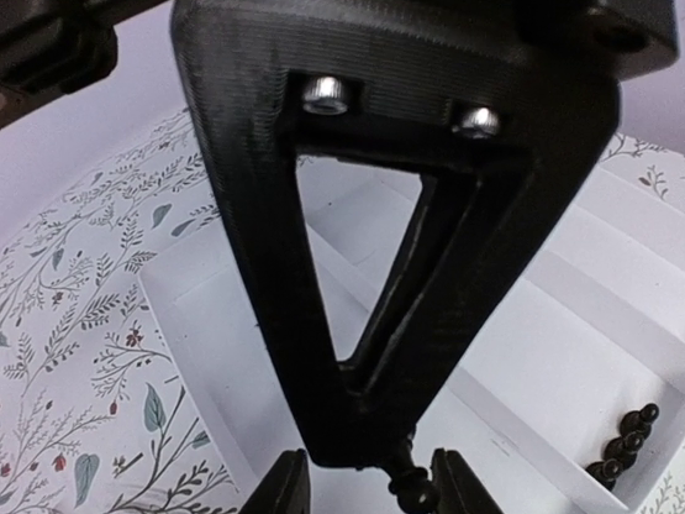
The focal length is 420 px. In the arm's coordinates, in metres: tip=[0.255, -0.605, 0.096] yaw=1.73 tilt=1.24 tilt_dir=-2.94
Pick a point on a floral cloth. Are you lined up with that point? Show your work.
Floral cloth: pixel (94, 440)
Where the gripper would land if lowered straight down: (370, 468)
Error right in the image ≈ -0.174 m
Error up in the image ≈ 0.032 m
Image right, in the arm's axes = (cos(yaw), sin(yaw)) = (cos(1.73), sin(1.73)) = (-0.159, 0.987)
Image up, in the arm's axes = (-sin(yaw), cos(yaw)) = (-0.987, -0.159)
Move = error right · image right + error up · image up = -0.174 · (-0.159, 0.987) + 0.032 · (-0.987, -0.159) = (-0.004, -0.177) m
Goal = tip + move = (0.255, -0.605) + (-0.004, -0.177) = (0.251, -0.782) m
Length of the move = √((-0.004)² + (-0.177)²) = 0.177 m
Lined up (within 0.02 m)? 0.177 ≥ 0.02, so no
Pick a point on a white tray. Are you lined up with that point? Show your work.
White tray: pixel (623, 316)
Where the gripper would land if lowered straight down: (370, 468)
Error right in the image ≈ 0.116 m
Error up in the image ≈ 0.075 m
Image right, in the arm's axes = (cos(yaw), sin(yaw)) = (cos(1.73), sin(1.73)) = (-0.159, 0.987)
Image up, in the arm's axes = (-sin(yaw), cos(yaw)) = (-0.987, -0.159)
Move = error right · image right + error up · image up = 0.116 · (-0.159, 0.987) + 0.075 · (-0.987, -0.159) = (-0.092, 0.103) m
Goal = tip + move = (0.255, -0.605) + (-0.092, 0.103) = (0.163, -0.502) m
Length of the move = √((-0.092)² + 0.103²) = 0.138 m
Lined up (within 0.02 m)? 0.138 ≥ 0.02, so no
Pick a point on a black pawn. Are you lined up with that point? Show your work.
Black pawn: pixel (623, 449)
Where the gripper would land if lowered straight down: (370, 468)
Error right in the image ≈ 0.097 m
Error up in the image ≈ 0.014 m
Image right, in the arm's axes = (cos(yaw), sin(yaw)) = (cos(1.73), sin(1.73)) = (-0.159, 0.987)
Image up, in the arm's axes = (-sin(yaw), cos(yaw)) = (-0.987, -0.159)
Move = error right · image right + error up · image up = 0.097 · (-0.159, 0.987) + 0.014 · (-0.987, -0.159) = (-0.029, 0.094) m
Goal = tip + move = (0.255, -0.605) + (-0.029, 0.094) = (0.226, -0.511) m
Length of the move = √((-0.029)² + 0.094²) = 0.098 m
Lined up (within 0.02 m)? 0.098 ≥ 0.02, so no
